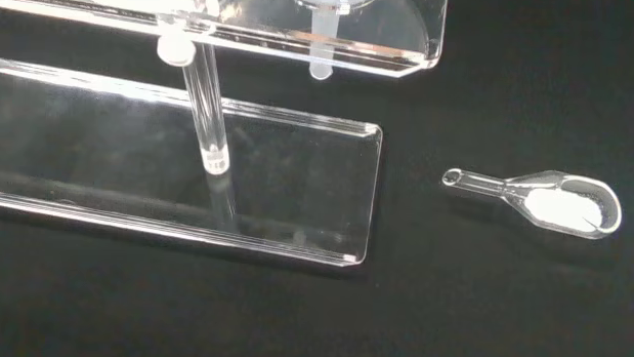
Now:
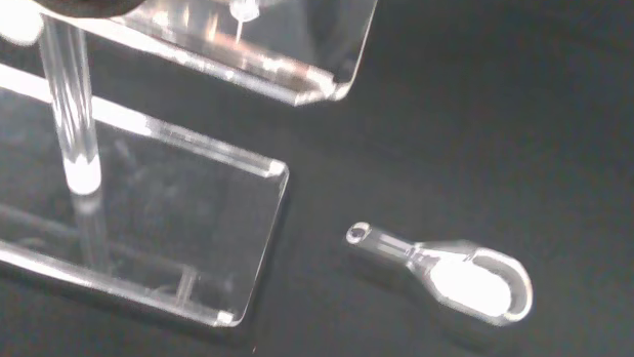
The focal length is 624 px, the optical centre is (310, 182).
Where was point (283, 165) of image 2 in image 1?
[376, 126]
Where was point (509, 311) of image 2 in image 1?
[602, 226]
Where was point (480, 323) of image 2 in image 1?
[577, 239]
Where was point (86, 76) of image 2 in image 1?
[216, 81]
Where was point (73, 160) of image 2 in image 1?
[207, 149]
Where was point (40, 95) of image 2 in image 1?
[167, 98]
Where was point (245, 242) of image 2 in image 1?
[354, 196]
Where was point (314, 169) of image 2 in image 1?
[405, 125]
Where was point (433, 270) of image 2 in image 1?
[527, 199]
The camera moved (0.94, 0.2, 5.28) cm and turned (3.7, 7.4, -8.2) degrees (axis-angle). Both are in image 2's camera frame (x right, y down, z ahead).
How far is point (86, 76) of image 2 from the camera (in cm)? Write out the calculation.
Match in image 1: (216, 81)
Lens distortion: small
With the camera's turn undone = (216, 81) rotated by (-3.7, -7.4, 8.2) degrees = (146, 101)
Shift in x = 146 − 86 = 60 px
Pixels from centre = 146 − 310 = -164 px
Depth = (focal length × move right − pixels from centre × move ahead) / shift = (624 × 0.94 − (-164) × 5.28) / 60 = (586.56 − (-865.92)) / 60 = 1452.48 / 60 = 24.2 cm
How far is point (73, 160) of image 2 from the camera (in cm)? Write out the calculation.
Match in image 1: (207, 149)
Lens distortion: small
With the camera's turn undone = (207, 149) rotated by (-3.7, -7.4, 8.2) degrees = (126, 168)
Shift in x = 126 − 73 = 53 px
Pixels from centre = 126 − 310 = -184 px
Depth = (focal length × move right − pixels from centre × move ahead) / shift = (624 × 0.94 − (-184) × 5.28) / 53 = (586.56 − (-971.52)) / 53 = 1558.08 / 53 = 29.4 cm
